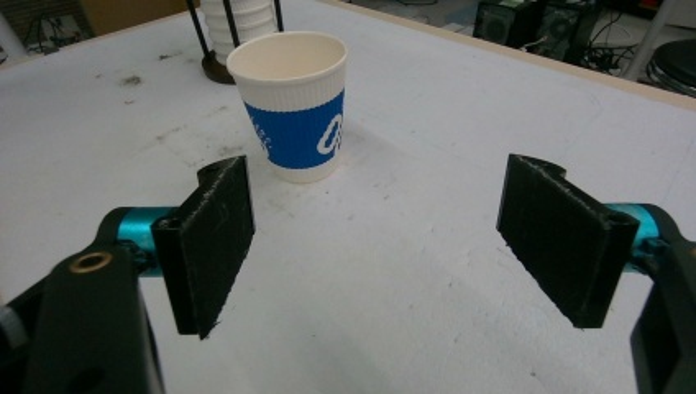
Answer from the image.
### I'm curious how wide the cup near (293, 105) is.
For the cup near (293, 105), the width is 6.4 centimetres.

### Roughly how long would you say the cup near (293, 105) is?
The longest visible dimension of the cup near (293, 105) is 10.8 centimetres.

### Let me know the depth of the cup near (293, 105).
The distance between the lens and the cup near (293, 105) is 22.1 centimetres.

